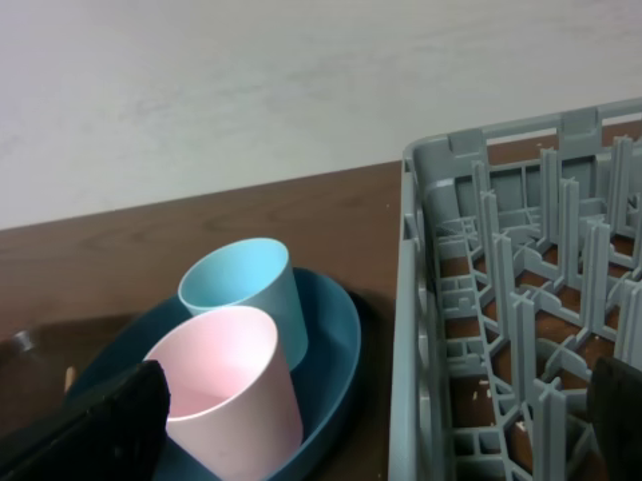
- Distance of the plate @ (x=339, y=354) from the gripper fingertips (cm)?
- About 22 centimeters
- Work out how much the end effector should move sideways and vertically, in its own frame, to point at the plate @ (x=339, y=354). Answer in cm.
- Left by 2 centimeters / down by 13 centimeters
